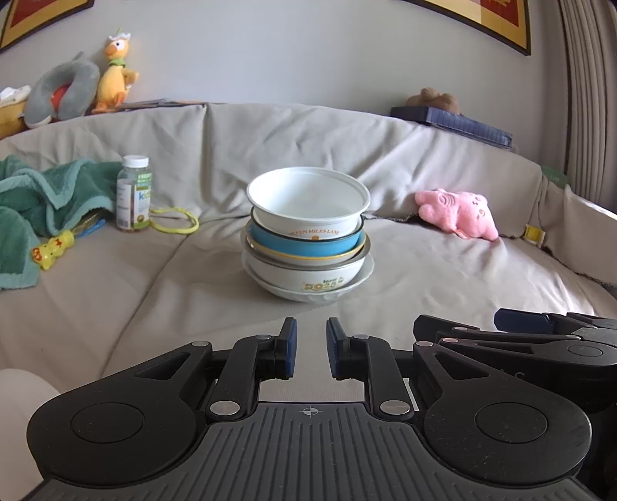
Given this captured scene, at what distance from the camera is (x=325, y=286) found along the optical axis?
34.3 cm

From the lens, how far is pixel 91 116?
23.35 inches

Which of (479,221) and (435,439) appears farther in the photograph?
(479,221)

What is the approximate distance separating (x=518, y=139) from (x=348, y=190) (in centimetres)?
112.9

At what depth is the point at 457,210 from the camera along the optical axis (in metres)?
0.678

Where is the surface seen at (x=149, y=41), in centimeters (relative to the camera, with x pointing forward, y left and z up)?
(68.6, 56.1, 73.9)

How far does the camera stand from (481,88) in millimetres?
865

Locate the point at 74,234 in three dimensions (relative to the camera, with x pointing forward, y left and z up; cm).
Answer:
(44.8, 48.2, 3.8)

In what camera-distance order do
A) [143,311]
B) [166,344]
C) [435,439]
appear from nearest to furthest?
1. [435,439]
2. [166,344]
3. [143,311]

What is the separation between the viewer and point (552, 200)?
0.705 m

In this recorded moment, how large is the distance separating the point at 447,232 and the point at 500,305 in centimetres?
34.0

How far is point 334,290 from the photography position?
0.349 m

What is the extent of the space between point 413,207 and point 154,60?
977 mm

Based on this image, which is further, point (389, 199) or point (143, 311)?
point (389, 199)

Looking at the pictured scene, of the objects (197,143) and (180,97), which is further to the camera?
(180,97)

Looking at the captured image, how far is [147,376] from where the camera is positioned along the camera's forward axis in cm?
7.1

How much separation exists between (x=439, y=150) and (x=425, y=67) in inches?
15.78

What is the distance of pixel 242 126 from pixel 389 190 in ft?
1.345

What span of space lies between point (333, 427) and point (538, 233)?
1.023m

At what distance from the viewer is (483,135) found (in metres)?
0.708

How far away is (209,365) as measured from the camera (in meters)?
0.084

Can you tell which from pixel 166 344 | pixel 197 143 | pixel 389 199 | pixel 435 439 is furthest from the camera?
pixel 389 199

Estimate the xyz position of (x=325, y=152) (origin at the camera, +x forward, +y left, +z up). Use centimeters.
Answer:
(68.9, -3.9, 25.0)
